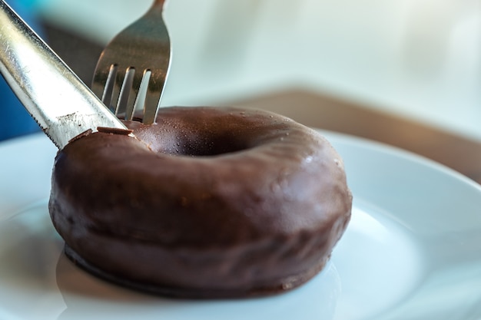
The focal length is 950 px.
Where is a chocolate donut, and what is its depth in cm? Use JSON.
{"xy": [201, 202], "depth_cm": 26.0}
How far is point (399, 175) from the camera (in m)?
0.346
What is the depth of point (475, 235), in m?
0.304
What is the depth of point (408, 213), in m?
0.321
